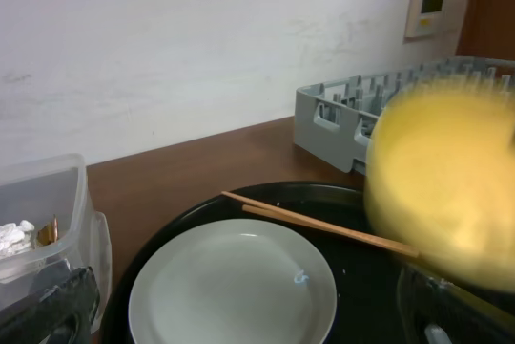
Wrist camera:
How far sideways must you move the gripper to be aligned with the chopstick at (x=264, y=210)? Best guess: 19 millimetres to the right.
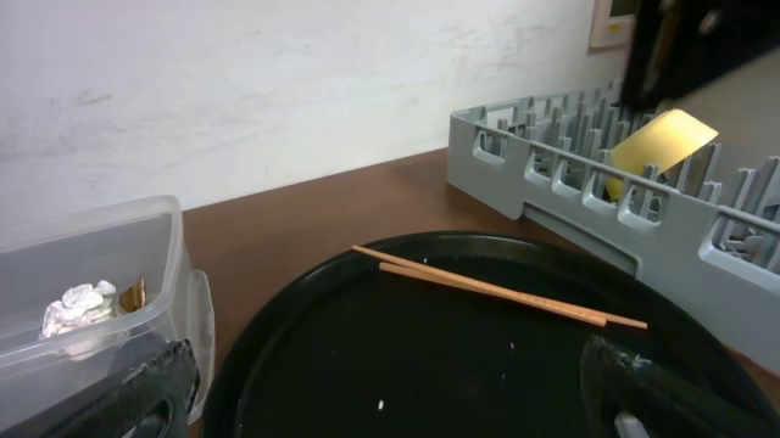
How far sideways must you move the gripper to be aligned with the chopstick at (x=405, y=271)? Best guess: 15 millimetres to the right.
